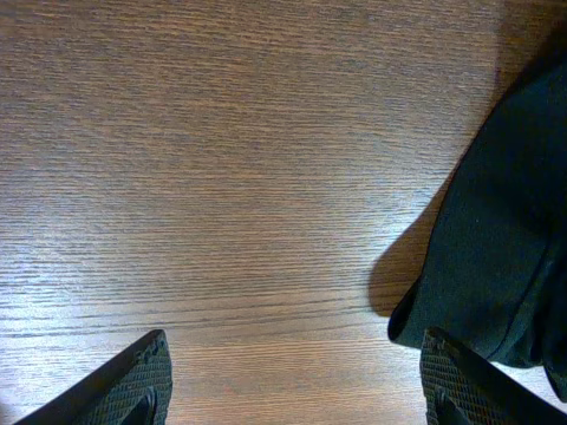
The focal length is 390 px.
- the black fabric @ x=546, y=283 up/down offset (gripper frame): down: 5.5 centimetres
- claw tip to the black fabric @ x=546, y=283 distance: 17.8 centimetres
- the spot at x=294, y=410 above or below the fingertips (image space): below
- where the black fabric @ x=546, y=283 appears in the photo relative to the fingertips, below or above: above
